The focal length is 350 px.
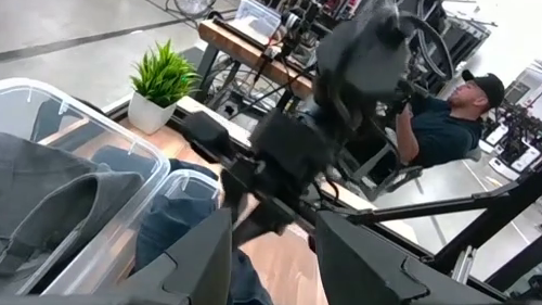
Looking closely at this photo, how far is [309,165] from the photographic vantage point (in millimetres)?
287

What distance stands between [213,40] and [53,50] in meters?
1.554

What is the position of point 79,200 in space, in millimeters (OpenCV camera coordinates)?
(-148, 37, 260)

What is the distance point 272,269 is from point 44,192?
33.7 cm

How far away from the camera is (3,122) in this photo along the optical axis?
33.9 cm

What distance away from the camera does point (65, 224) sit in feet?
0.867

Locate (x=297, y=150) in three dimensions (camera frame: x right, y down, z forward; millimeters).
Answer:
(21, -1, 283)

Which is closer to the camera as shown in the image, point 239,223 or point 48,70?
point 239,223

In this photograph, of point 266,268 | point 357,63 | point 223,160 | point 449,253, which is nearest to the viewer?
point 357,63

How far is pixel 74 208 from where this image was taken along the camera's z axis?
0.261 metres

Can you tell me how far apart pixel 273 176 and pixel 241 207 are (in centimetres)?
3.9

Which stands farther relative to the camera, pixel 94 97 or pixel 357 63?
pixel 94 97

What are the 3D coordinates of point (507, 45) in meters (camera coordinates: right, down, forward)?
(3.063, -1.387, 4.783)

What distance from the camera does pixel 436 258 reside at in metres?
0.787

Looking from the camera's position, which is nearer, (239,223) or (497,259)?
(239,223)

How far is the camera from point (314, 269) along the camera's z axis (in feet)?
1.955

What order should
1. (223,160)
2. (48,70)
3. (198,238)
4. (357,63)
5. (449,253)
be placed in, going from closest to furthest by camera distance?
(198,238)
(357,63)
(223,160)
(449,253)
(48,70)

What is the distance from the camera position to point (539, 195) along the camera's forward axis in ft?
2.190

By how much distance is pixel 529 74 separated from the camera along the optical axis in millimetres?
4840

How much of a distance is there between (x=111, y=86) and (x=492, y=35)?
4.743 m

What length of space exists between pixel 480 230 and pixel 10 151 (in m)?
0.799

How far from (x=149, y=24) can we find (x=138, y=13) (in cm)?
29.3

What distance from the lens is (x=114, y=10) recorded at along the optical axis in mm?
3794
